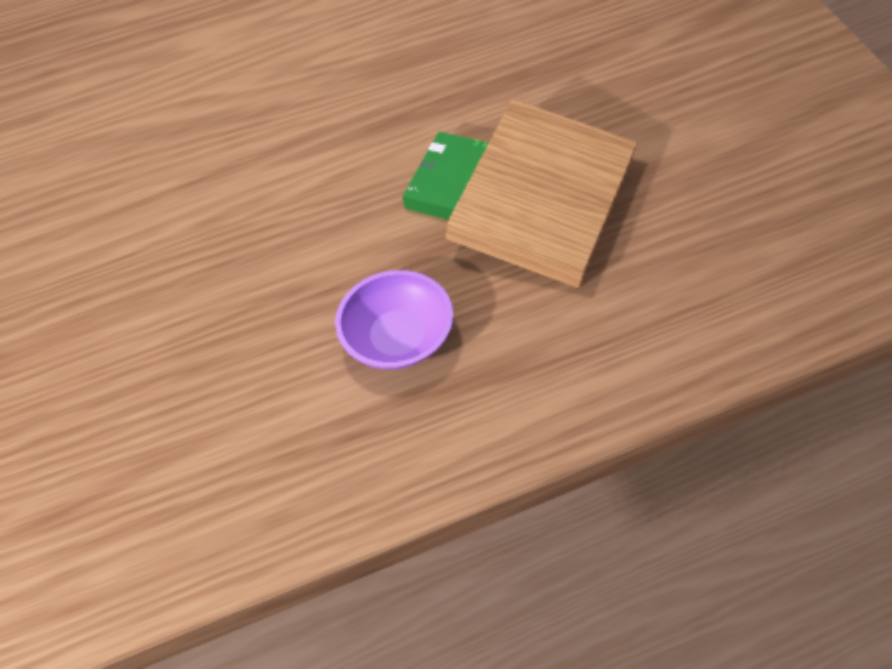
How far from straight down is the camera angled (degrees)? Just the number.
35
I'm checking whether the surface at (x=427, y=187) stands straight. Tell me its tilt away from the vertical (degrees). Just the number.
90
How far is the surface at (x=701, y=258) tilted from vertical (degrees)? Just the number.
90
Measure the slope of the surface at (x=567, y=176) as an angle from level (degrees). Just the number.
9
